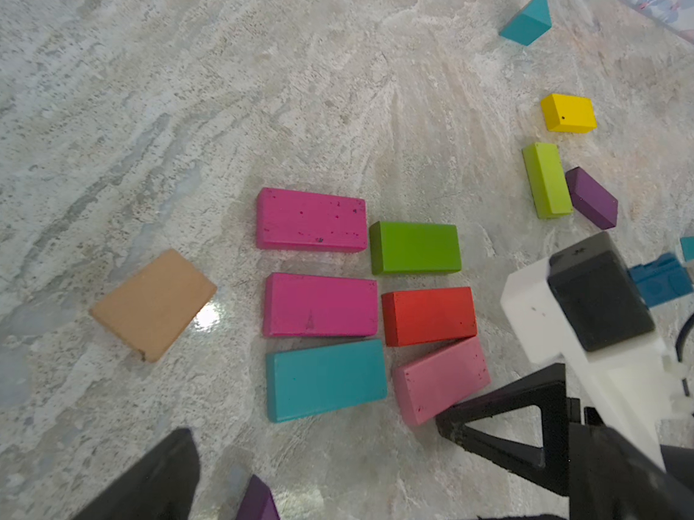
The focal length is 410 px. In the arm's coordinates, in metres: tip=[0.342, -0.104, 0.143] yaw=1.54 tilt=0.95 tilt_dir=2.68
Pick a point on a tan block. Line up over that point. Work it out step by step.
Tan block: at (150, 307)
Going straight down, the gripper lands at: (266, 409)
Offset right in the image ≈ -0.055 m
Offset up in the image ≈ 0.038 m
Image right, in the arm's axes = (cos(yaw), sin(yaw)) = (cos(1.54), sin(1.54)) = (0.031, 1.000)
Image up, in the arm's axes = (-sin(yaw), cos(yaw)) = (-1.000, 0.031)
Move = offset right · image right + offset up · image up = -0.055 · (0.031, 1.000) + 0.038 · (-1.000, 0.031) = (-0.040, -0.054) m
New position = tip + move = (0.342, -0.104) + (-0.040, -0.054) = (0.302, -0.158) m
Distance to move = √((-0.040)² + (-0.054)²) = 0.067 m
Lined up already (within 0.02 m)? 0.067 ≥ 0.02, so no
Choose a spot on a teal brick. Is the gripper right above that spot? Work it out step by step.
Teal brick: at (321, 379)
Going straight down, the gripper lands at: (266, 409)
Offset right in the image ≈ 0.024 m
Offset up in the image ≈ 0.013 m
Image right, in the arm's axes = (cos(yaw), sin(yaw)) = (cos(1.54), sin(1.54)) = (0.031, 1.000)
Image up, in the arm's axes = (-sin(yaw), cos(yaw)) = (-1.000, 0.031)
Move = offset right · image right + offset up · image up = 0.024 · (0.031, 1.000) + 0.013 · (-1.000, 0.031) = (-0.012, 0.024) m
New position = tip + move = (0.342, -0.104) + (-0.012, 0.024) = (0.330, -0.080) m
Distance to move = √((-0.012)² + 0.024²) = 0.027 m
Lined up (within 0.02 m)? 0.027 ≥ 0.02, so no
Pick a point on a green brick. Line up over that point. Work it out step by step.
Green brick: at (410, 246)
Going straight down, the gripper lands at: (266, 409)
Offset right in the image ≈ 0.076 m
Offset up in the image ≈ 0.083 m
Image right, in the arm's axes = (cos(yaw), sin(yaw)) = (cos(1.54), sin(1.54)) = (0.031, 1.000)
Image up, in the arm's axes = (-sin(yaw), cos(yaw)) = (-1.000, 0.031)
Move = offset right · image right + offset up · image up = 0.076 · (0.031, 1.000) + 0.083 · (-1.000, 0.031) = (-0.081, 0.079) m
New position = tip + move = (0.342, -0.104) + (-0.081, 0.079) = (0.261, -0.025) m
Distance to move = √((-0.081)² + 0.079²) = 0.113 m
Lined up already (within 0.02 m)? 0.113 ≥ 0.02, so no
